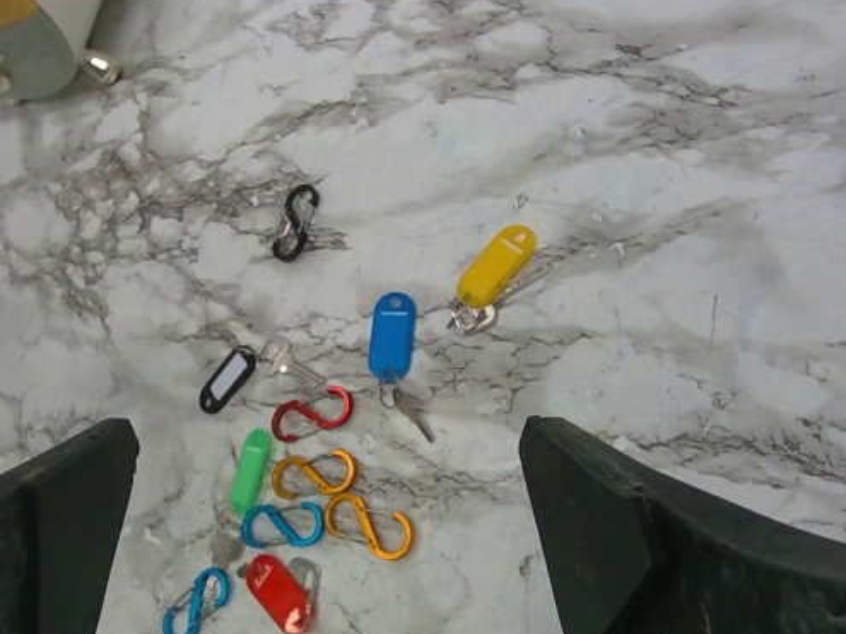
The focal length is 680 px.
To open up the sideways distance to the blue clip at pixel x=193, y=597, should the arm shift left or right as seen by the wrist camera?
Right.
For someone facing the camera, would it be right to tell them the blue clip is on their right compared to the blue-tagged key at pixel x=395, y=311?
Yes.
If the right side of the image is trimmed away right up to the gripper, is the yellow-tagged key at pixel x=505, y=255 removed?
Yes.
